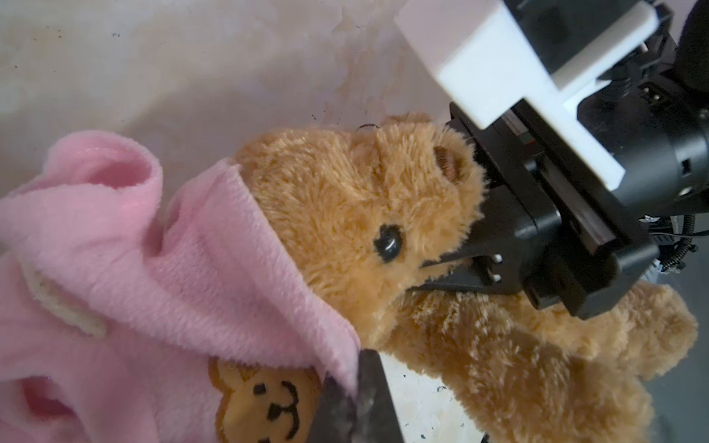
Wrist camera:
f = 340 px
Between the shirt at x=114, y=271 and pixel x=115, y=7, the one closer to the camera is the shirt at x=114, y=271.
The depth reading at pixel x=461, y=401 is 15.9 centimetres.
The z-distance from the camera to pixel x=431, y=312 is 16.4 centimetres.
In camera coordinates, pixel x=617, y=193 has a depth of 13.2 centimetres.
